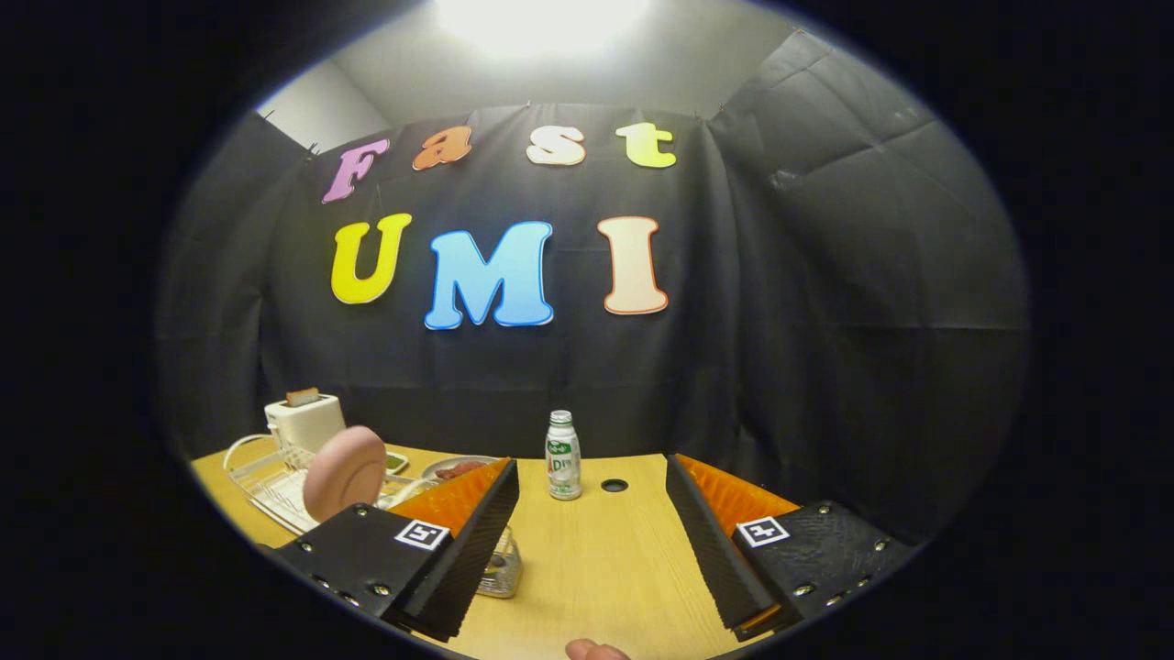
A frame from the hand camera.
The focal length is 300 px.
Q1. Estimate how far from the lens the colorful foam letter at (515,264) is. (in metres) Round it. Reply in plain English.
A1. The photo places the colorful foam letter at (515,264) at a depth of 0.70 m.

